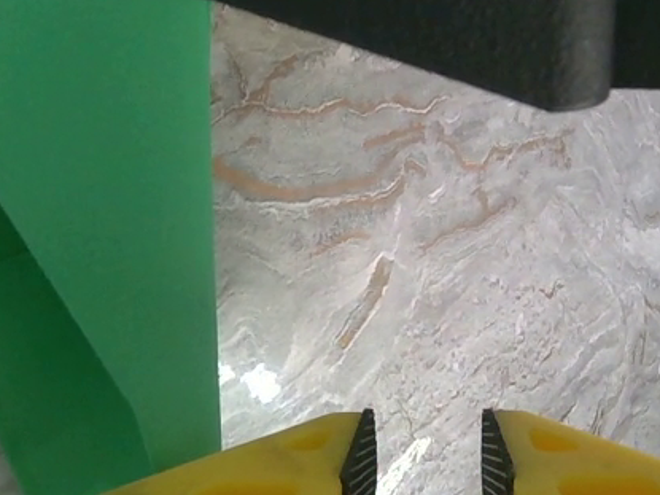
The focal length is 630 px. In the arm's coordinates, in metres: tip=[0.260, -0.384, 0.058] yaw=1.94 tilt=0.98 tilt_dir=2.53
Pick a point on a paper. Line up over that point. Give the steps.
Paper: at (62, 225)
Going straight down, the gripper lands at: (252, 395)
Gap right in the image ≈ -0.037 m
Gap up in the image ≈ 0.032 m
Image right, in the arm's axes = (cos(yaw), sin(yaw)) = (cos(1.94), sin(1.94)) = (-0.361, 0.933)
Image up, in the arm's axes = (-sin(yaw), cos(yaw)) = (-0.933, -0.361)
Move = gap right * image right + gap up * image up = -0.037 * (-0.361, 0.933) + 0.032 * (-0.933, -0.361) = (-0.016, -0.046) m
Goal = tip + move = (0.260, -0.384) + (-0.016, -0.046) = (0.244, -0.430) m
Distance to move = sqrt((-0.016)^2 + (-0.046)^2) = 0.049 m
Lined up before moving (within 0.02 m)? 0.049 >= 0.02, so no
